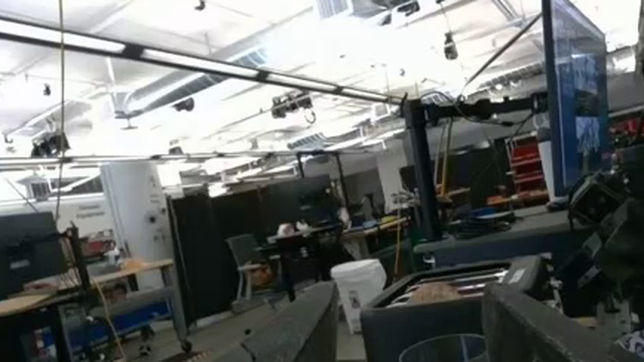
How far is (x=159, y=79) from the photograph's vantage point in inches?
200.70

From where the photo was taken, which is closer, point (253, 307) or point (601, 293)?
point (601, 293)

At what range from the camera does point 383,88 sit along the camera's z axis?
17.931 feet

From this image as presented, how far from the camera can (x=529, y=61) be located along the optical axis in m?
5.087

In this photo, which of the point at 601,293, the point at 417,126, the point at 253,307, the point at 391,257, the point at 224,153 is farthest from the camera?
the point at 224,153

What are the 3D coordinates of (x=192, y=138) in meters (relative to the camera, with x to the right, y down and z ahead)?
(-1.400, -0.450, 5.452)

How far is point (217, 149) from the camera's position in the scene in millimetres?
5494

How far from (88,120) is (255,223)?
1.988 metres

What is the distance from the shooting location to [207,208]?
475.7 cm

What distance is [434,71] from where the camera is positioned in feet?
17.598

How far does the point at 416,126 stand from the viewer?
132.1 centimetres

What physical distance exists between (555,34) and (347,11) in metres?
3.087

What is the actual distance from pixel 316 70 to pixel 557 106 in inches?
174.36

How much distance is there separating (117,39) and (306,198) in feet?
7.038

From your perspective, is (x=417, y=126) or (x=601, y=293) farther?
(x=417, y=126)

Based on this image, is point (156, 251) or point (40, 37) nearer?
point (40, 37)

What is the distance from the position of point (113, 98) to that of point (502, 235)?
191.07 inches

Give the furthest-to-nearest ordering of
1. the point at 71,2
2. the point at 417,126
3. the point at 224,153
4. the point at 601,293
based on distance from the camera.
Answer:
the point at 224,153
the point at 71,2
the point at 417,126
the point at 601,293

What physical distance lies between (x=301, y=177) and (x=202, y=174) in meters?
1.114

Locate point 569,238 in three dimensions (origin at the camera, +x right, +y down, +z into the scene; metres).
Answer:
(0.559, 0.128, 1.033)

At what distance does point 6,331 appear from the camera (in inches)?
117.61

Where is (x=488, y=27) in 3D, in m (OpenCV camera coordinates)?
(1.790, -1.640, 5.120)

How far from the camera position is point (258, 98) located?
5574 mm
